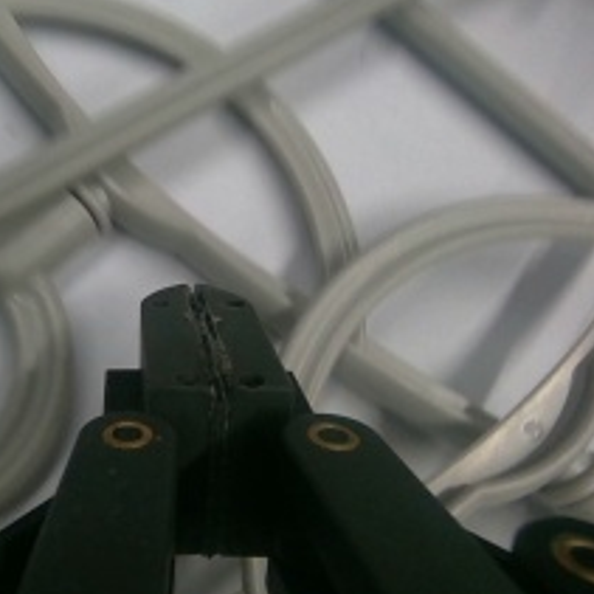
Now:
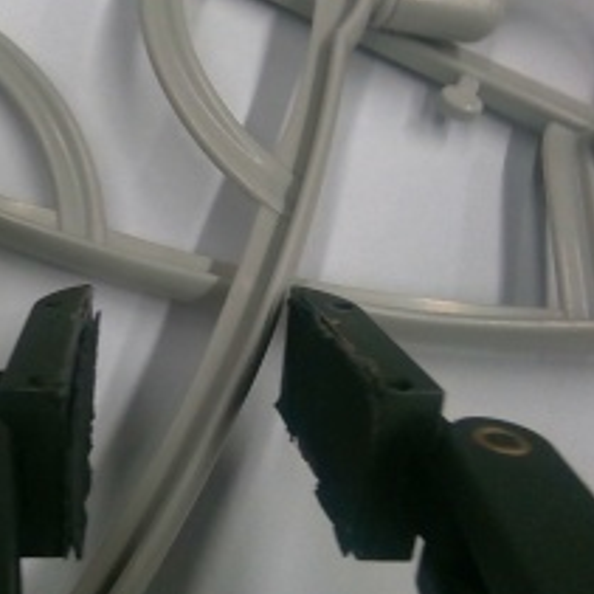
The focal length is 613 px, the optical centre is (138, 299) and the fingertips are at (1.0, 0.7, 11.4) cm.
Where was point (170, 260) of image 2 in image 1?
[409, 378]
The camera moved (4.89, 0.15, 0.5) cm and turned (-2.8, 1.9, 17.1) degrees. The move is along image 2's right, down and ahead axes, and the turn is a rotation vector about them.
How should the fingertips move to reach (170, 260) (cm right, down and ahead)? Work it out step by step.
Same point in image 1: (409, 378)
Lens distortion: small
Without the rotation = (409, 378) rotated by (2.8, -1.9, -17.1) degrees = (391, 269)
Parallax in x = 391 - 170 = 221 px
Pixels from centre = 391 - 138 = 253 px
Depth = (focal length · move right - pixels from centre · move ahead) / parallax = (613 · 4.89 - 253 · 0.5) / 221 = (2997.57 - 126.5) / 221 = 2871.07 / 221 = 13.0 cm
Right of the camera = (x - centre x) · depth / focal length = (170 - 138) · 13.0 / 613 = 0.7 cm
Down from the camera = (y - centre y) · depth / focal length = (260 - 299) · 13.0 / 613 = -0.8 cm
Offset = (right, down, depth) - fingertips = (0.7, -0.8, 13.0) - (1.0, 0.7, 11.4) = (-0.3, -1.5, 1.6) cm
Is that point where the fingertips would close? no
